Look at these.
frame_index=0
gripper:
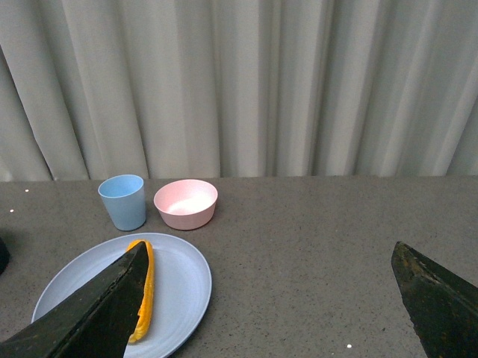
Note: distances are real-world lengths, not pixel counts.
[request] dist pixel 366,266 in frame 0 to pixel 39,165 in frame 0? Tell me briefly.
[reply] Looks like 71.3 centimeters.
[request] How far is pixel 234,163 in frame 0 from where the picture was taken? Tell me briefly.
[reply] Maybe 71.4 centimeters.
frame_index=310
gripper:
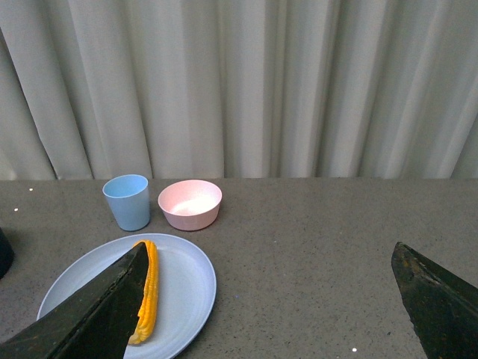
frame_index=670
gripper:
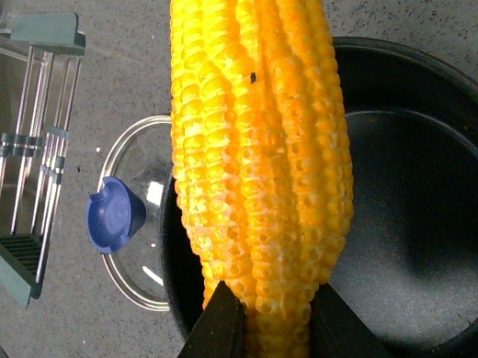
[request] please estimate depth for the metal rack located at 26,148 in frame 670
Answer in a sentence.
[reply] I'd estimate 53.0 centimeters.
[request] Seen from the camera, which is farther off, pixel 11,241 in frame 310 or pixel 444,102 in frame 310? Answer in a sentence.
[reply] Pixel 444,102 in frame 310 is farther.
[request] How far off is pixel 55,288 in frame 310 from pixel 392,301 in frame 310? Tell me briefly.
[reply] approx 45.3 centimeters
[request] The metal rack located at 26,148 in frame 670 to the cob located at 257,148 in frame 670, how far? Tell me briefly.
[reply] roughly 55.1 centimeters
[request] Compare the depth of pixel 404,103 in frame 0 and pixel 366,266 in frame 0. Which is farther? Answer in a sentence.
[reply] The farther one is pixel 404,103 in frame 0.
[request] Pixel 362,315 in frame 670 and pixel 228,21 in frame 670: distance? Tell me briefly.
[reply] Straight line: 18.0 centimeters.
